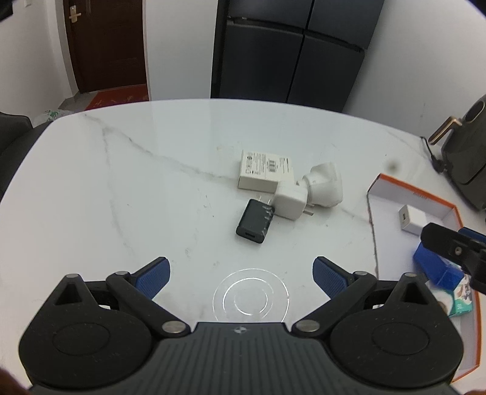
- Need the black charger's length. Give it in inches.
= 2
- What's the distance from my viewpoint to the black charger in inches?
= 10
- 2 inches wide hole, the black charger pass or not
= yep
